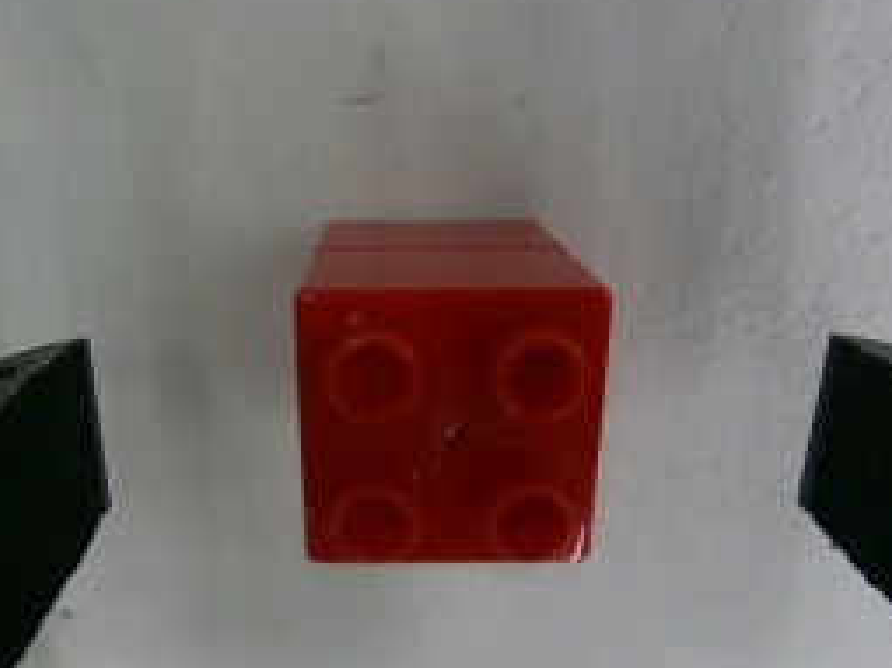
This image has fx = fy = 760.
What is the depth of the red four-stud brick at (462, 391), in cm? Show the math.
True size ≈ 3.2 cm
Edges: (299, 391), (603, 391)
Apparent size = 603 − 299 = 304 px
Depth = focal length × true size ÷ apparent size = 760 × 3.2 ÷ 304 = 8.0 cm
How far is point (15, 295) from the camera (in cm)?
11.6
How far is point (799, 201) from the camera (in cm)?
11.5
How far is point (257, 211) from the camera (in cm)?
11.3
